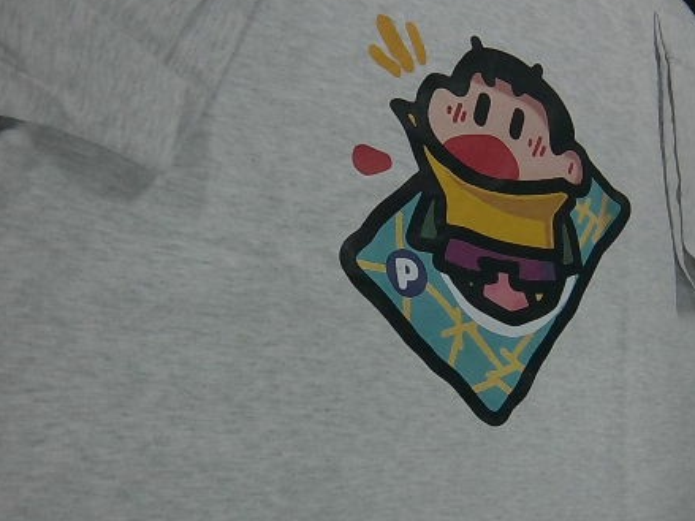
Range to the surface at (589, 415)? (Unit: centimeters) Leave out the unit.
44.8
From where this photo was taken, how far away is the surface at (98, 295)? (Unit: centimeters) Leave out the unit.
30.1
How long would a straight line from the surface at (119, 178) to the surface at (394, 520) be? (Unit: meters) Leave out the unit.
0.213
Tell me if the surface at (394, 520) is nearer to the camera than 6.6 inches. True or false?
False
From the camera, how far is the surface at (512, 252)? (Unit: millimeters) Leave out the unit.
433
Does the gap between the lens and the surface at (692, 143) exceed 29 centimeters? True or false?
True
